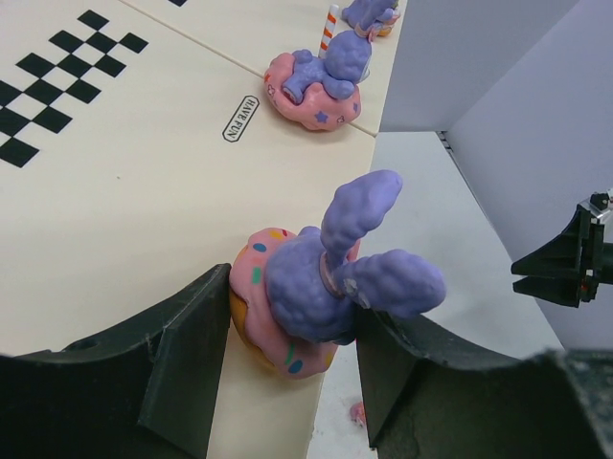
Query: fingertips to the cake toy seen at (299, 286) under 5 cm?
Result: Yes.
